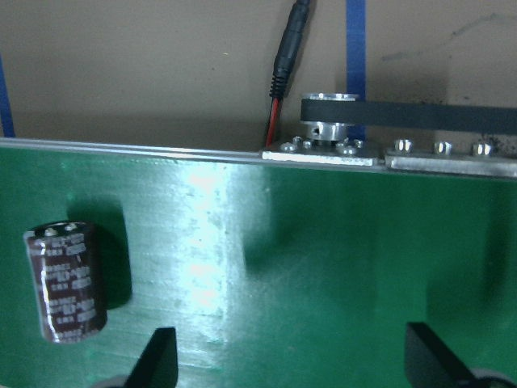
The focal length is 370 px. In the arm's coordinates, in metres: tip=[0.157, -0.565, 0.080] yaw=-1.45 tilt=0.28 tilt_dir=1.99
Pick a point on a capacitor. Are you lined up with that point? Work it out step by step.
Capacitor: pixel (61, 248)
Where the gripper would land: (293, 319)
Offset right in the picture ≈ -0.103 m
Offset up in the picture ≈ 0.035 m
Picture right, in the arm's axes = (cos(yaw), sin(yaw)) = (cos(-1.45), sin(-1.45)) = (0.121, -0.993)
Picture up, in the arm's axes = (-sin(yaw), cos(yaw)) = (0.993, 0.121)
Move = offset right × picture right + offset up × picture up = -0.103 × (0.121, -0.993) + 0.035 × (0.993, 0.121) = (0.022, 0.107) m
Goal = tip + move = (0.157, -0.565) + (0.022, 0.107) = (0.179, -0.458) m
Distance to move = √(0.022² + 0.107²) = 0.109 m
Lined up (within 0.02 m)? 0.109 ≥ 0.02, so no
